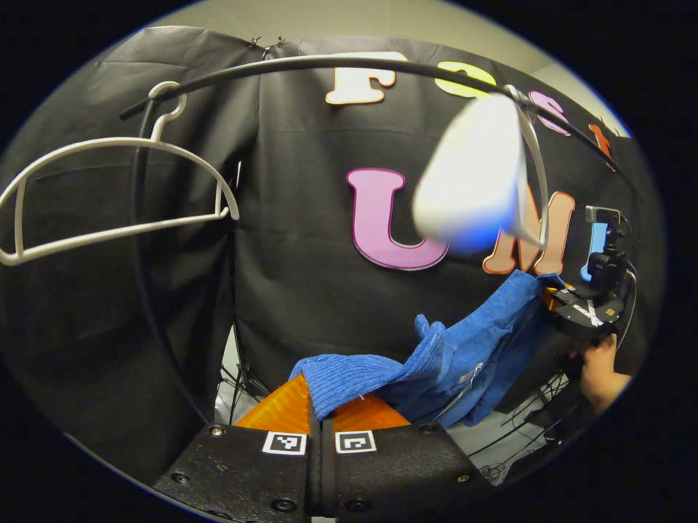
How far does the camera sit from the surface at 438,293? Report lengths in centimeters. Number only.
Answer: 58.9
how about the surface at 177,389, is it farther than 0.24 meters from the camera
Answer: yes
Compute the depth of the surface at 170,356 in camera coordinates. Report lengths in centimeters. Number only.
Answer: 18.2
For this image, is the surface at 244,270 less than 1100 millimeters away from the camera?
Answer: yes
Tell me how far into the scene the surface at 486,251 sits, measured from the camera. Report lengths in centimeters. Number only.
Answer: 55.1
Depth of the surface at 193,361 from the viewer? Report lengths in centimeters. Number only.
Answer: 49.7
